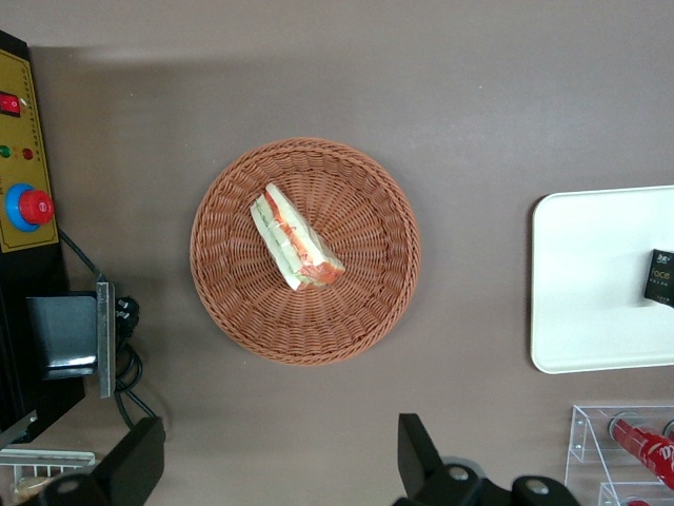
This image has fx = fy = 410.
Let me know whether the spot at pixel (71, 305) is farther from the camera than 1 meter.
no

